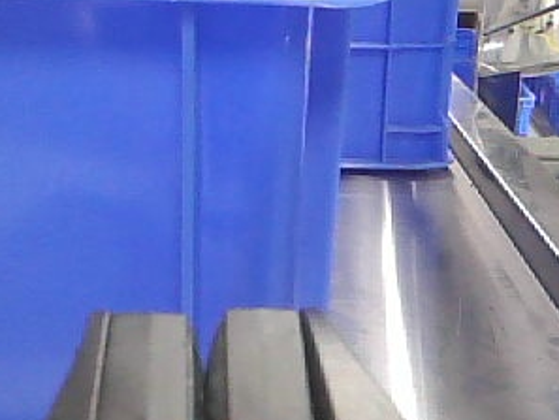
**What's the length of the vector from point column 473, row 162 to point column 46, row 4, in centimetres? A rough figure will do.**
Best guess: 47 cm.

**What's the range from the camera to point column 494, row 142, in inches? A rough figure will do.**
Roughly 26 in.

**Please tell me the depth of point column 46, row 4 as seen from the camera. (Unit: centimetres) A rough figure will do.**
Looks like 20 cm.

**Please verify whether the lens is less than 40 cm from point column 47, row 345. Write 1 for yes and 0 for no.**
1

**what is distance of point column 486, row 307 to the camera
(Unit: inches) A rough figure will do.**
That's 17 in.

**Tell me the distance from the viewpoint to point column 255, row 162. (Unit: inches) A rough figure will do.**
I'd estimate 8 in.

